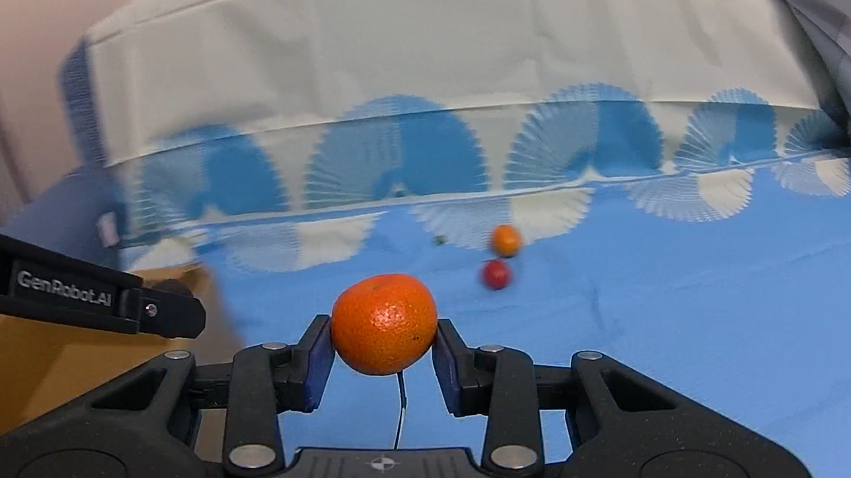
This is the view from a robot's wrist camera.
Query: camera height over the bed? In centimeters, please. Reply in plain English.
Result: The camera is at 33.8 cm.
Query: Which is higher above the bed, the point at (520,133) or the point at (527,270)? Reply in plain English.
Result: The point at (520,133) is higher.
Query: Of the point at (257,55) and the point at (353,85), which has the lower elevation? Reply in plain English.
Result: The point at (353,85) is lower.
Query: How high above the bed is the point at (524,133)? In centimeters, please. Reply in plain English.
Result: Its height is 7.7 cm.
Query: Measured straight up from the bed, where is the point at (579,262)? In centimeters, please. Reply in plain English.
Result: Its height is 0.0 cm.
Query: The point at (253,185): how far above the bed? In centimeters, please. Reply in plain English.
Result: Its height is 6.6 cm.
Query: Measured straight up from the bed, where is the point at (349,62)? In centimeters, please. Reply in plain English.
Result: Its height is 21.0 cm.
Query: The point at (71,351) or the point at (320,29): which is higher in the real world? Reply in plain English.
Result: The point at (320,29) is higher.
